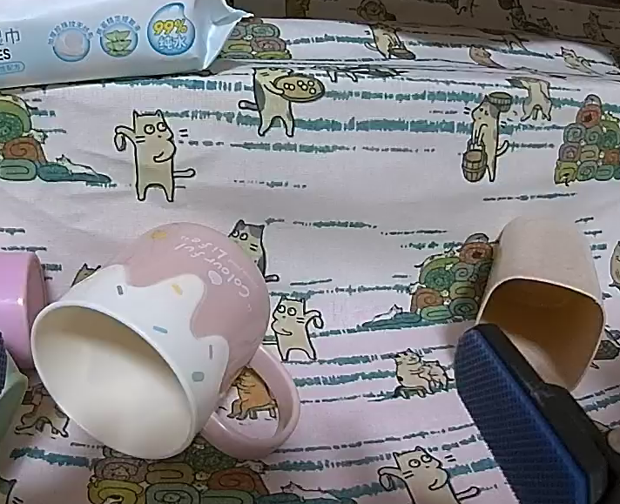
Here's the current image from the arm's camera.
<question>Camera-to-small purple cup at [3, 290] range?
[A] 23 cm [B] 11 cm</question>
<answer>A</answer>
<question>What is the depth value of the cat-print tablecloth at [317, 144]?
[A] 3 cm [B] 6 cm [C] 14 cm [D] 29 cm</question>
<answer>D</answer>
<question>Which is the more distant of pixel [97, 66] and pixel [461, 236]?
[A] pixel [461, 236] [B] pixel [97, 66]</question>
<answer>A</answer>
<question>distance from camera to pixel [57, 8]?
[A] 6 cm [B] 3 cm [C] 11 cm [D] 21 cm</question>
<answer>D</answer>
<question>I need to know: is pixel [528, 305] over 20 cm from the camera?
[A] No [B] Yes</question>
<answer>B</answer>
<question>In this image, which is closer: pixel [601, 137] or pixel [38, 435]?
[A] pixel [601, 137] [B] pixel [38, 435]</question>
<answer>B</answer>
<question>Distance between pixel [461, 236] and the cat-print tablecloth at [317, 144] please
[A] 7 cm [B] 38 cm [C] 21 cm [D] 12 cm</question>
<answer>D</answer>
